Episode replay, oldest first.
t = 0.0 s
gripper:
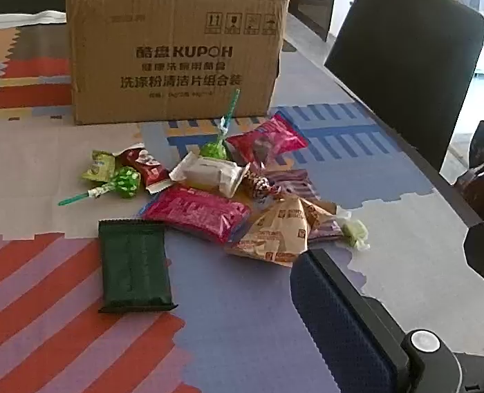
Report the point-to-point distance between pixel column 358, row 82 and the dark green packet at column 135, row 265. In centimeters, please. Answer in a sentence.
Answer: The actual distance between pixel column 358, row 82 and the dark green packet at column 135, row 265 is close to 82.2cm.
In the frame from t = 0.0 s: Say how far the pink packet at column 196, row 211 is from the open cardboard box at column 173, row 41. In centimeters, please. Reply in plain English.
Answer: Straight-line distance, the pink packet at column 196, row 211 to the open cardboard box at column 173, row 41: 18.0cm.
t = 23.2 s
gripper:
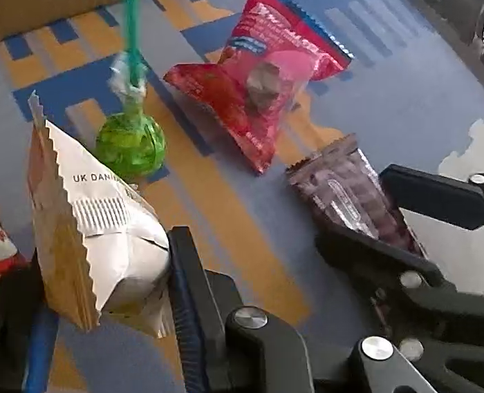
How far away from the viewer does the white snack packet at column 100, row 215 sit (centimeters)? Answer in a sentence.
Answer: The white snack packet at column 100, row 215 sits 8.5cm from the camera.
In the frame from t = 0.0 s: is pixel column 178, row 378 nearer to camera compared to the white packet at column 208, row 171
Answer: yep
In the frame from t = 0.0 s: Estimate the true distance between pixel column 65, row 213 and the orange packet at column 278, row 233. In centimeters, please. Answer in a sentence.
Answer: Pixel column 65, row 213 and the orange packet at column 278, row 233 are 17.7cm apart.
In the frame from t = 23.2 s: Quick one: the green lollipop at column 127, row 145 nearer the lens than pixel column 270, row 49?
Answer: yep
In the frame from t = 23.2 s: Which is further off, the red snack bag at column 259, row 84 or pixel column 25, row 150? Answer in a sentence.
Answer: Comparing pixel column 25, row 150 and the red snack bag at column 259, row 84, the more distant object is the red snack bag at column 259, row 84.
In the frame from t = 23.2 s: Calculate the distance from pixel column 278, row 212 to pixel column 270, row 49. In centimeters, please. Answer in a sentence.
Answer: In the real scene, pixel column 278, row 212 and pixel column 270, row 49 are separated by 6.7cm, point to point.
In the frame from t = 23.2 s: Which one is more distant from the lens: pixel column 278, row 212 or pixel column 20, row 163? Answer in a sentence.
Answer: For pixel column 278, row 212 versus pixel column 20, row 163, the deeper object is pixel column 278, row 212.
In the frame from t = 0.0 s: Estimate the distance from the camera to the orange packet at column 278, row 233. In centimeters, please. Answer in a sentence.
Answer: The distance from the camera to the orange packet at column 278, row 233 comes out to 32.3cm.
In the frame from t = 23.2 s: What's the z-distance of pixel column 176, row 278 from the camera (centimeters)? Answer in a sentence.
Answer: Pixel column 176, row 278 has a depth from the camera of 10.0cm.
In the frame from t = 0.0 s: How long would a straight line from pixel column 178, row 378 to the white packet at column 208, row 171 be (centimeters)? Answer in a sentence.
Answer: The vector from pixel column 178, row 378 to the white packet at column 208, row 171 has a length of 18.6cm.
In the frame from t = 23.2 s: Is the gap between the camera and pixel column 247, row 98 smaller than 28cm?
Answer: yep
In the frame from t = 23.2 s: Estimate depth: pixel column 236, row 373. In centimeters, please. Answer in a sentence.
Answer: From where the picture was taken, pixel column 236, row 373 is about 7.6cm away.
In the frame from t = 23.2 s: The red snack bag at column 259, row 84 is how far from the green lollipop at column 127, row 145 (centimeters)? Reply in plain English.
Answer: Straight-line distance, the green lollipop at column 127, row 145 to the red snack bag at column 259, row 84: 6.2cm.
